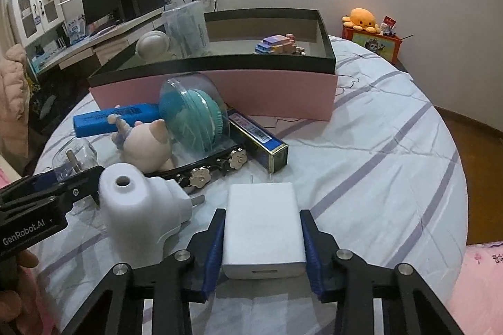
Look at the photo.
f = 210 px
<question>I need the width of the white charger seen at (262, 239). Tell me briefly.</question>
<answer>Around 3.7 cm across.</answer>
<question>How far away does the white charger seen at (262, 239) sit from the point where this was shot? Tell me briefly.</question>
<answer>The white charger seen at (262, 239) sits about 9.5 cm away.</answer>
